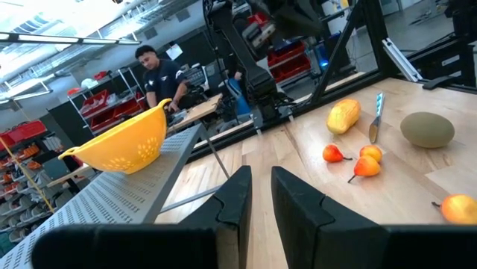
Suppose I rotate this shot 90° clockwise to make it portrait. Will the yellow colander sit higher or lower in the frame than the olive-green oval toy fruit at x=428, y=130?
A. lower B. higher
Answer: B
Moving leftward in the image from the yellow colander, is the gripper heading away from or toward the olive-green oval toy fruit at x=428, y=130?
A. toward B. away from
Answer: B
